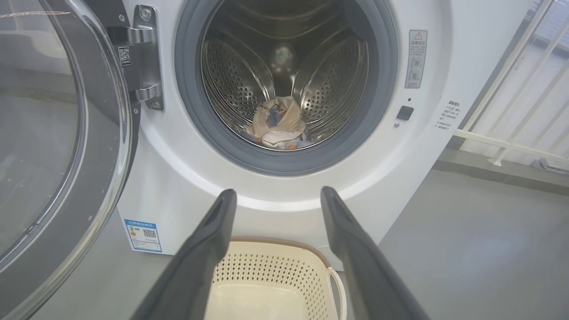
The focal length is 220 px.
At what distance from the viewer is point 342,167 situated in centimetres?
40.0

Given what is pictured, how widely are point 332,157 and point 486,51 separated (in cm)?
26.2

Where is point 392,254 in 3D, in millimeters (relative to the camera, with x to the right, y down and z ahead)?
(335, 307, 662)

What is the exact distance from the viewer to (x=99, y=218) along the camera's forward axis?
6.81 inches

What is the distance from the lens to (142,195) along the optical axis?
400mm

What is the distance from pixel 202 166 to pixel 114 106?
220 mm

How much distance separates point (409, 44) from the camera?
0.945 feet

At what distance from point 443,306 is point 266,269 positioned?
480mm

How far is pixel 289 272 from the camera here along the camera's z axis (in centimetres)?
50.0

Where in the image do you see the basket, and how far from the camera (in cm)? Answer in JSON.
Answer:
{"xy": [271, 267], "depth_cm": 49.3}

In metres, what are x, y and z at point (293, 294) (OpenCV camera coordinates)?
(0.020, 0.328, 0.507)

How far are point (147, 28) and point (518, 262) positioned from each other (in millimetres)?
1262

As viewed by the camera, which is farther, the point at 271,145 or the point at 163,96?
the point at 271,145

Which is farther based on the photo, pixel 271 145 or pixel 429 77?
pixel 271 145

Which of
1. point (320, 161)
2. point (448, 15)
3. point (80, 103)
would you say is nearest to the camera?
point (80, 103)

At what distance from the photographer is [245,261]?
47.9 centimetres

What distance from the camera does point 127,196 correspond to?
1.317 ft

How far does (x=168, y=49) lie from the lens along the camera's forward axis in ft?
0.921
